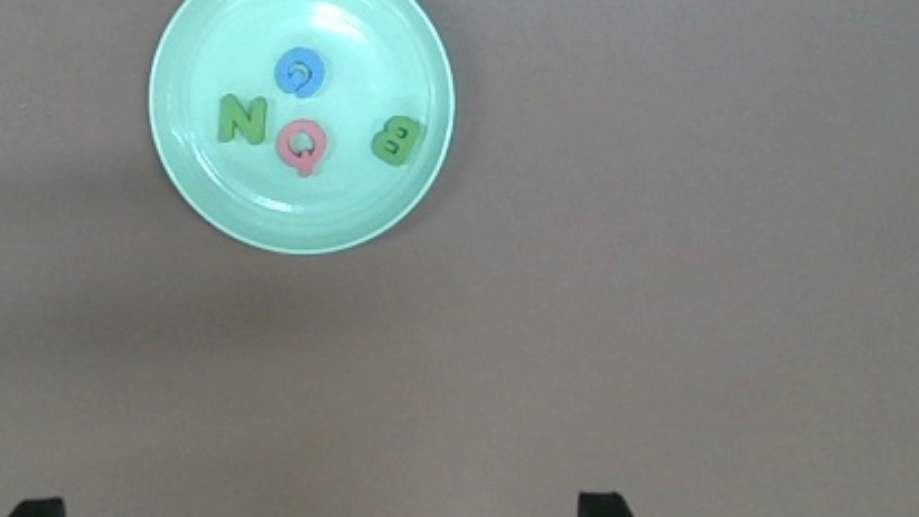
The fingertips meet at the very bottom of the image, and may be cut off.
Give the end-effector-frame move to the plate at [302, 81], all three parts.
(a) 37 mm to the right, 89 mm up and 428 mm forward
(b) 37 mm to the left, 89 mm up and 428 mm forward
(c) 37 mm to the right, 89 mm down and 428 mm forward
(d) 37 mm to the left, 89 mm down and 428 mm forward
b
